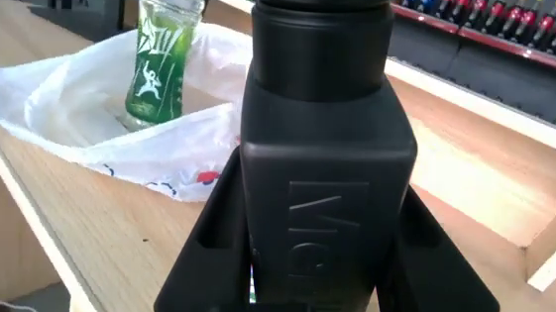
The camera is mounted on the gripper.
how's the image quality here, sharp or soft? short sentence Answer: The image is a bit soft and low-res, with bright lighting.
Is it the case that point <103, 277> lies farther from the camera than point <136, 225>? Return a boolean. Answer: false
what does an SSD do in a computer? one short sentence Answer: An SSD stores data in flash memory and keeps it when the power is off.
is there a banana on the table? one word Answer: No
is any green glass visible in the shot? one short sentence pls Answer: Yes, there's a green glass bottle at the upper left.
